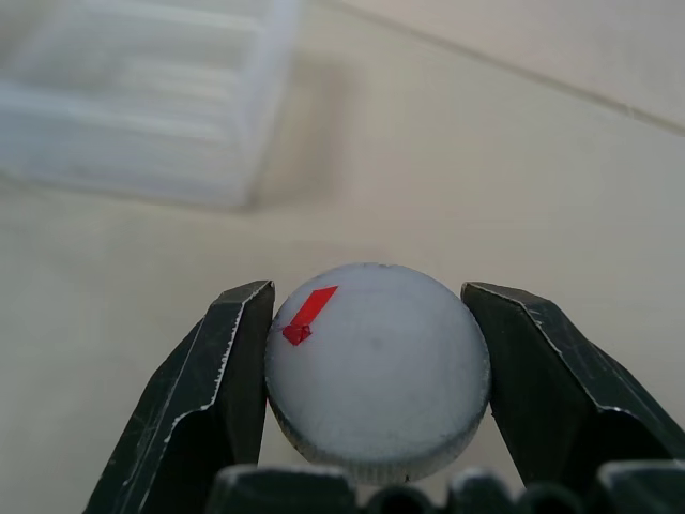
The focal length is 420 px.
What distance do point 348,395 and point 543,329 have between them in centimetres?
3.5

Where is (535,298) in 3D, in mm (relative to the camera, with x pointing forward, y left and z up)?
(78, -37, -8)

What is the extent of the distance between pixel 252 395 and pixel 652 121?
277mm

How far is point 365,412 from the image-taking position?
76mm

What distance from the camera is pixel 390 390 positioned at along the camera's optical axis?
0.078 m

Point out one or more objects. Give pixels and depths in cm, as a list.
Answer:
- lid (377, 371): 7.9 cm

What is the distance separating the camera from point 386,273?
0.096 meters

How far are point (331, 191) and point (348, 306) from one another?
108 millimetres

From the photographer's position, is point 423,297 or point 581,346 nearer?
point 581,346

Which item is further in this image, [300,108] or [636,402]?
[300,108]

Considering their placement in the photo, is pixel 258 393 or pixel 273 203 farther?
pixel 273 203

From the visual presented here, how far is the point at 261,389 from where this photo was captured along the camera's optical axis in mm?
82

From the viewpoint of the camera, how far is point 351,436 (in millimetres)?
74

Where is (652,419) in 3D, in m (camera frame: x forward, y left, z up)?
(0.058, -0.044, -0.022)

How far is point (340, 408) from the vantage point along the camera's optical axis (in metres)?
0.077

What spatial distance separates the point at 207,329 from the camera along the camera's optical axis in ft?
0.235

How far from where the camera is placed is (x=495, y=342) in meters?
0.084
